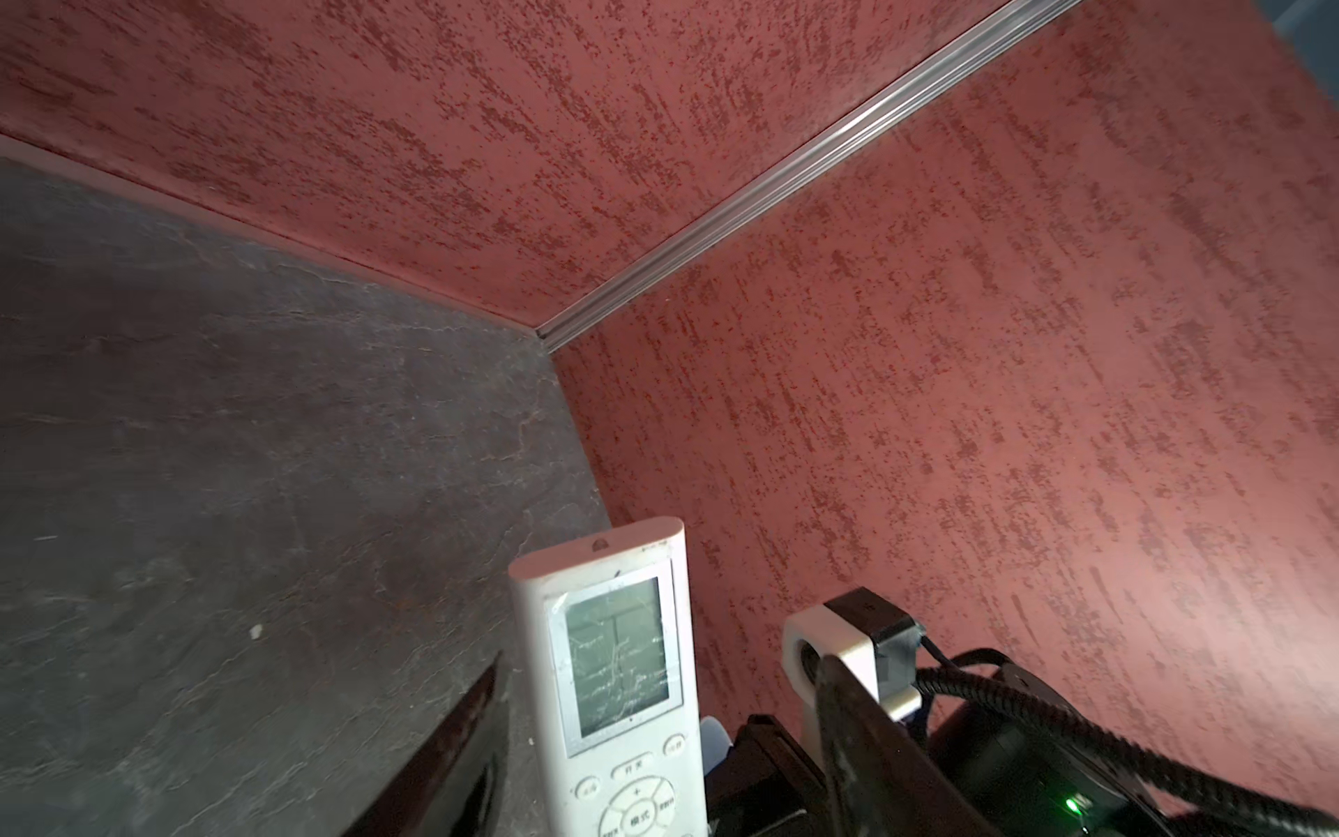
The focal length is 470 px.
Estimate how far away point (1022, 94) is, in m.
0.591
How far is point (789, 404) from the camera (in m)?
0.673
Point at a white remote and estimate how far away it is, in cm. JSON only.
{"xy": [597, 591], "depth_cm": 13.6}
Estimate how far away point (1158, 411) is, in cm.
53.4
